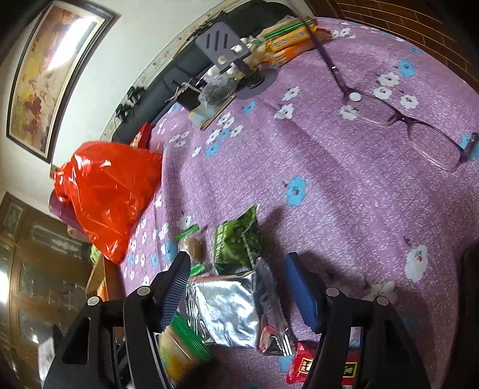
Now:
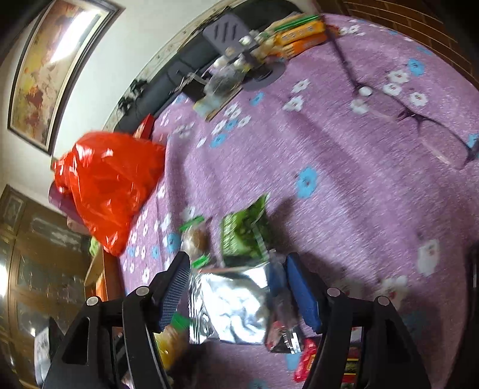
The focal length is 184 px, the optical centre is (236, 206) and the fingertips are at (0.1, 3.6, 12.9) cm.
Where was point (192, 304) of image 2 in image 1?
[189, 310]
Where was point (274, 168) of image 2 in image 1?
[265, 177]
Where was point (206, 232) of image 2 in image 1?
[202, 240]
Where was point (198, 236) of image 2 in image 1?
[194, 244]
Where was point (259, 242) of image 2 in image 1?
[248, 251]
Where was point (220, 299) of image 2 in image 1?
[213, 306]
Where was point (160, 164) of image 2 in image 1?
[157, 173]
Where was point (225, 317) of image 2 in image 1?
[219, 323]
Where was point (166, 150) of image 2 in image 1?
[162, 160]
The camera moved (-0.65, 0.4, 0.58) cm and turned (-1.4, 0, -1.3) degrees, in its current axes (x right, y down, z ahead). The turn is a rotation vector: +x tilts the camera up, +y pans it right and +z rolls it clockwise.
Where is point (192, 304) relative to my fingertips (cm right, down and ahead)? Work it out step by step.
Same point in image 1: (189, 310)
Lens distortion: too large to triangulate
Depth ≈ 13.6 cm
Right of the camera ≈ -3.7 cm
Down from the camera ≈ 8.2 cm
Offset = (right, down, depth) − fingertips = (-3.7, 8.2, 13.6) − (0.1, 3.6, 12.9) = (-3.8, 4.6, 0.7) cm
Between the fingers? no
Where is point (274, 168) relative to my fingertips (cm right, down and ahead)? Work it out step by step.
Same point in image 1: (265, 177)
Lens distortion: small
Corrected for the turn = (265, 177) rotated by (1.4, 0, 1.3) degrees = (266, 173)
Shift in x = 266 − 274 = -8 px, too small to triangulate
Depth ≈ 16.1 cm
Right of the camera = (x − centre x) × depth ÷ focal length = (274 − 236) × 16.1 ÷ 184 = 3.3 cm
Down from the camera = (y − centre y) × depth ÷ focal length = (168 − 206) × 16.1 ÷ 184 = -3.3 cm
Offset = (right, down, depth) − fingertips = (3.3, -3.3, 16.1) − (0.1, 3.6, 12.9) = (3.2, -6.9, 3.2) cm
Between the fingers? no
